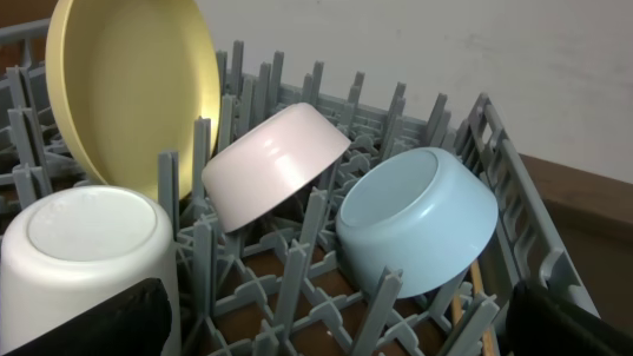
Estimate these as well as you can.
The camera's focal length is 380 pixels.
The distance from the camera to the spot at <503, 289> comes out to 28.2 cm.
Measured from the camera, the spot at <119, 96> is 28.2 cm away.
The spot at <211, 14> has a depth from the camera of 59.0 cm.
